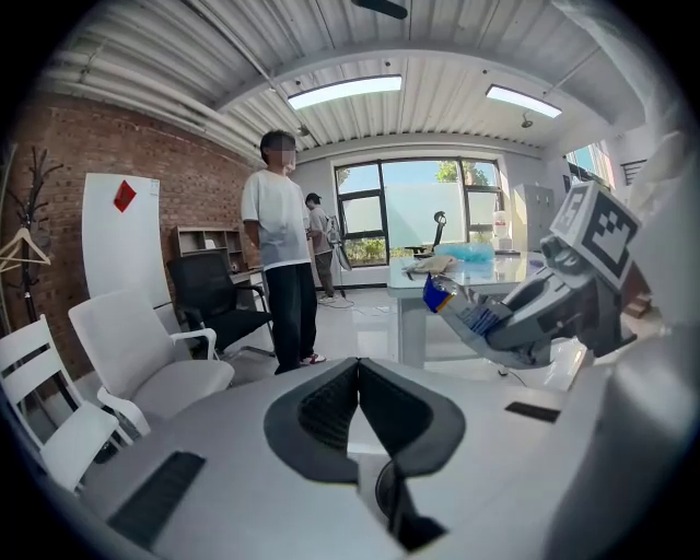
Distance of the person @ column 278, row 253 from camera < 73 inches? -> Yes
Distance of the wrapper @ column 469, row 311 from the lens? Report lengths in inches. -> 5.9 inches
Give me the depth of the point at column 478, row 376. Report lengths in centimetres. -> 84.4 centimetres
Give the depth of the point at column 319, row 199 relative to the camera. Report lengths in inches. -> 92.5 inches
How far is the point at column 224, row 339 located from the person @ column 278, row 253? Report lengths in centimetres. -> 61.2 centimetres
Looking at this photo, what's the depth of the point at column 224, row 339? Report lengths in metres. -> 0.807 metres
